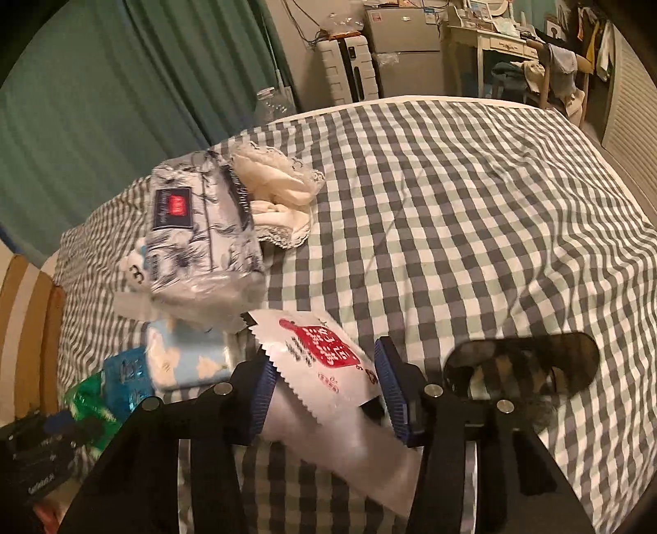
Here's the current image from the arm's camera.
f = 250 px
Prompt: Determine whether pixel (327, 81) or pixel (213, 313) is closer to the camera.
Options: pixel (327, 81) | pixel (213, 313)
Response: pixel (213, 313)

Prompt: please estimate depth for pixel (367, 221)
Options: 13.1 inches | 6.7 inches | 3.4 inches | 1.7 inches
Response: 6.7 inches

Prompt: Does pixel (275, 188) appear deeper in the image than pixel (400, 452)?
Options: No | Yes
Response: Yes

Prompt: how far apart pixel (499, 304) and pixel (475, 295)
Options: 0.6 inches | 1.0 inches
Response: 0.6 inches

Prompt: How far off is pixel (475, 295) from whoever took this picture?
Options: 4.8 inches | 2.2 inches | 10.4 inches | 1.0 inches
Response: 4.8 inches

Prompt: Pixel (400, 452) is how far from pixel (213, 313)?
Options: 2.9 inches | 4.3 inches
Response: 4.3 inches

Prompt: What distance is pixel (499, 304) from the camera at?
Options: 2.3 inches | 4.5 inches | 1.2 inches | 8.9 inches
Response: 4.5 inches

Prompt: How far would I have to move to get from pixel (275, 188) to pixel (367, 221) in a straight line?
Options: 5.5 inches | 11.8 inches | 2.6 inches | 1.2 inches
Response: 2.6 inches

